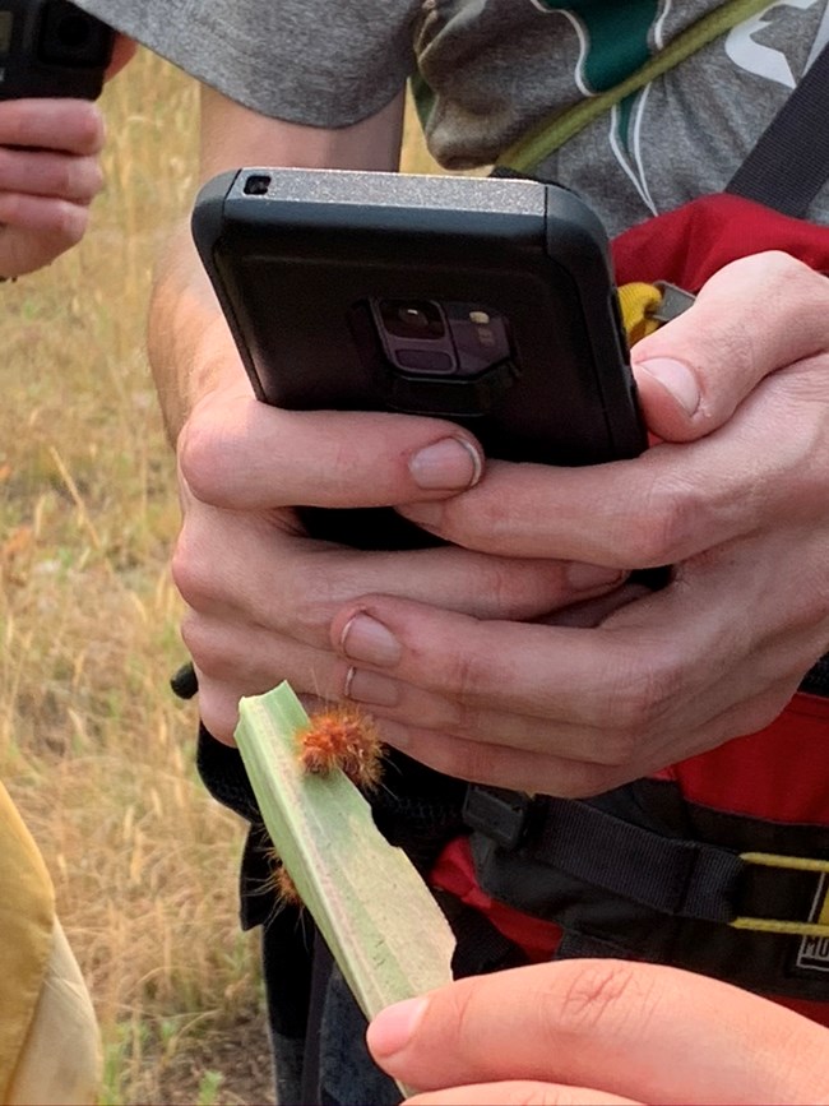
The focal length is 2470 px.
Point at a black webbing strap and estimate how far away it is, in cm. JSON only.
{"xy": [615, 855], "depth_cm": 54.0}
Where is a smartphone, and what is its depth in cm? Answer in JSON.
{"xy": [426, 313], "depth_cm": 43.9}
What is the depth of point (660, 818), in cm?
54.3
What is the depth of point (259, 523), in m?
0.51
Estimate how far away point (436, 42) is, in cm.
58.8
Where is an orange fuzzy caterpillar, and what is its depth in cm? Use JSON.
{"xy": [342, 745], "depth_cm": 45.0}
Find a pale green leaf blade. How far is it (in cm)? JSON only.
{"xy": [343, 864], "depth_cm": 40.9}
